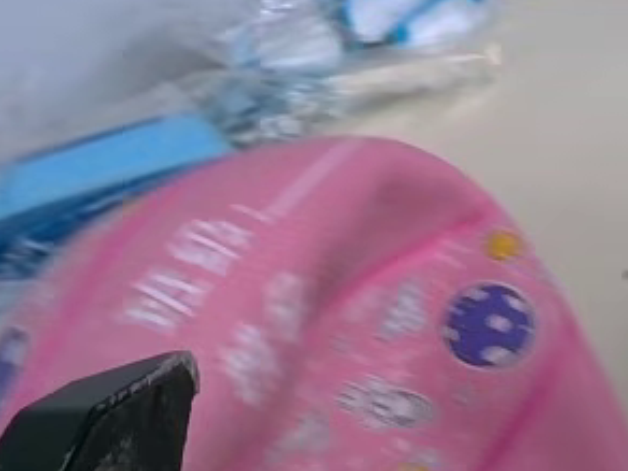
Relative to the camera, the spot at pixel 332,254 sits at a depth of 21.4cm.
From the spot at pixel 155,396 to the spot at pixel 82,418 it is 1.5cm.
Relative to the camera, the spot at pixel 231,91 is deeper than the spot at pixel 547,392 by 39.7cm.
